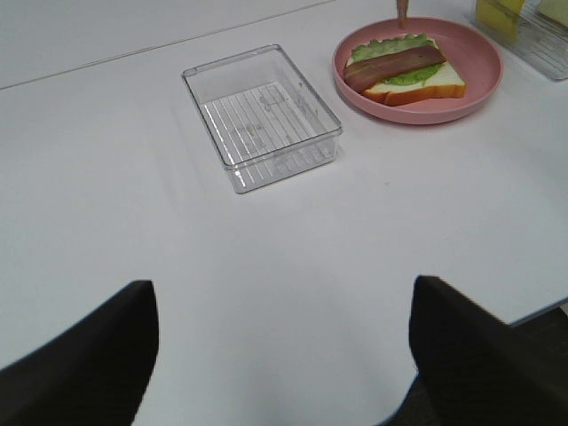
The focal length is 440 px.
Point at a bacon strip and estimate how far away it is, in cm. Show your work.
Pixel: (364, 74)
Edge pixels: (345, 82), (436, 48)
Size in the image = sqrt((436 - 345)**2 + (82 - 48)**2) = 97 px
True size ~ 12.6 cm
Depth = focal length * true size / size in the image = 440 * 12.6 / 97 = 57.2 cm
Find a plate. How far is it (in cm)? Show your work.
Pixel: (474, 57)
Edge pixels: (333, 71), (502, 71)
Size in the image = 502 - 333 = 169 px
True size ~ 20.4 cm
Depth = focal length * true size / size in the image = 440 * 20.4 / 169 = 53.1 cm
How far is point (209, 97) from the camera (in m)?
0.583
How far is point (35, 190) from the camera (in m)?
0.500
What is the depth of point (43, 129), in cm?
57.1
